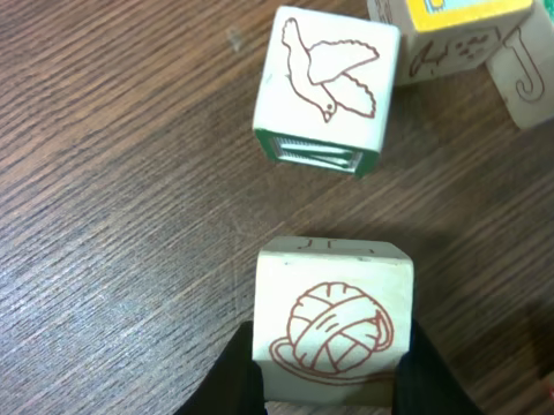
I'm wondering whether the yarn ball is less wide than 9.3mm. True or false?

False.

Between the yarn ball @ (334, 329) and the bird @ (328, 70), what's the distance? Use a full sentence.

The actual distance between the yarn ball and the bird is close to 56mm.

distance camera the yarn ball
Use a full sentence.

The distance from the camera to the yarn ball is 75mm.

